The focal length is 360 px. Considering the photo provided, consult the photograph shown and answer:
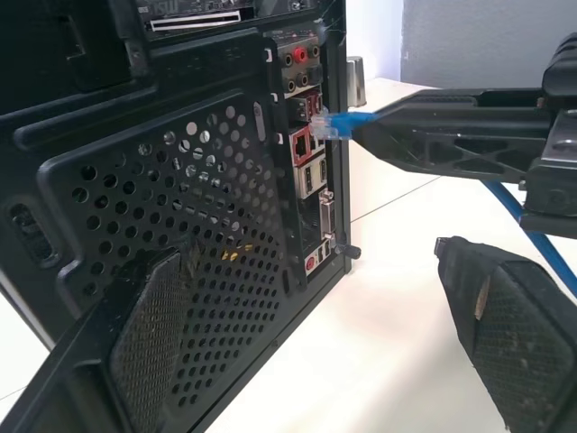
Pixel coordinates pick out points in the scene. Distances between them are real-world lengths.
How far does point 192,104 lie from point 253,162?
44 mm

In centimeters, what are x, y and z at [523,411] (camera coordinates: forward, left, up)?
(6.6, -4.4, -3.7)

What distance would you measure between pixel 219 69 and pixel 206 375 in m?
0.149

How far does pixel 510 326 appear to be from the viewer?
0.223 ft

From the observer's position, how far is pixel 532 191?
3.43 inches

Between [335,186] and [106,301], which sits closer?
[106,301]

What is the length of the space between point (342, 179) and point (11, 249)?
18.7cm

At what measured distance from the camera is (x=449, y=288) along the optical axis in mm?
92

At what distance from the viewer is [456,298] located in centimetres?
8.8

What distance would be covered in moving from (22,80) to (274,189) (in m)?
0.118

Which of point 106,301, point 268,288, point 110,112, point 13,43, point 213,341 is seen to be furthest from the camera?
point 268,288

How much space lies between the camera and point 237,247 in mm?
178

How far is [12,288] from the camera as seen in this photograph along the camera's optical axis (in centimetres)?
10.4

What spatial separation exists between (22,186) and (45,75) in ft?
0.104

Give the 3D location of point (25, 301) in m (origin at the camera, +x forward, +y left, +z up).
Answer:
(0.108, 0.081, -0.026)

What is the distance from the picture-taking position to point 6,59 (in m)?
0.090

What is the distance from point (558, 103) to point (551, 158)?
0.104 ft

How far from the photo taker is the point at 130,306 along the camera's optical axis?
0.065 m

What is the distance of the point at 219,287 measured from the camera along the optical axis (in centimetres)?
17.5

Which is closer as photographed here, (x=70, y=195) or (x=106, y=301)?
(x=106, y=301)

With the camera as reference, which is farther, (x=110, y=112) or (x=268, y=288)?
(x=268, y=288)

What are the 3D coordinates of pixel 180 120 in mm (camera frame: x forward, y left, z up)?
(132, 40, 36)

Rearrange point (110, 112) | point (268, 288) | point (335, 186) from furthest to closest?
point (335, 186), point (268, 288), point (110, 112)
